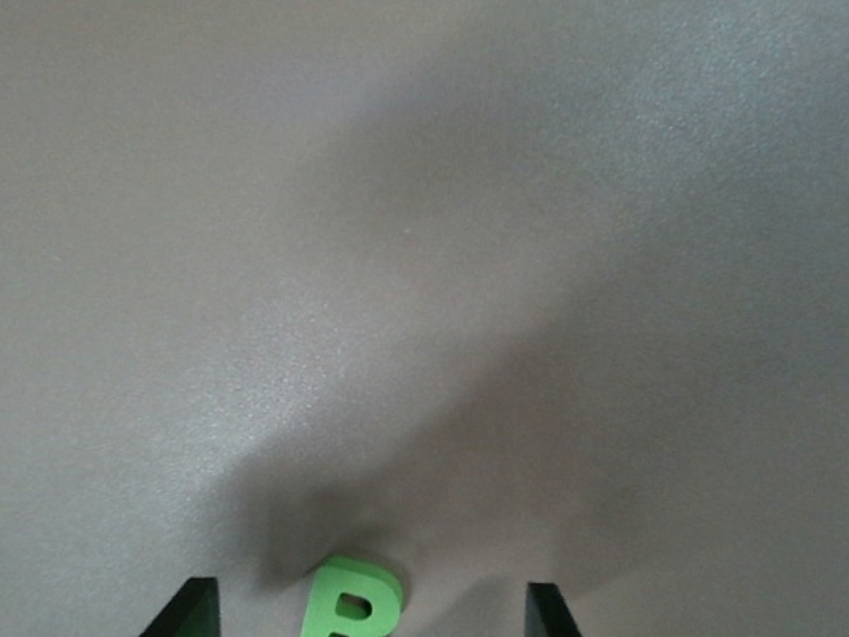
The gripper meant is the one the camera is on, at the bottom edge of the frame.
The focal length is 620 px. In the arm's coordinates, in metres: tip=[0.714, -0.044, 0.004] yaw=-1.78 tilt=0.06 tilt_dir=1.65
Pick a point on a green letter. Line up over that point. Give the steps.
Green letter: at (349, 617)
Where the gripper would land: (372, 618)
Offset right in the image ≈ -0.006 m
Offset up in the image ≈ 0.000 m
Image right, in the arm's axes = (cos(yaw), sin(yaw)) = (cos(-1.78), sin(-1.78)) = (-0.208, -0.978)
Image up, in the arm's axes = (-sin(yaw), cos(yaw)) = (0.978, -0.208)
Move = offset right × image right + offset up × image up = -0.006 × (-0.208, -0.978) + 0.000 × (0.978, -0.208) = (0.001, 0.006) m
Target = tip + move = (0.714, -0.044) + (0.001, 0.006) = (0.715, -0.038) m
Distance to move = √(0.001² + 0.006²) = 0.006 m
Lined up to begin with (within 0.02 m)? 0.006 < 0.02, so yes
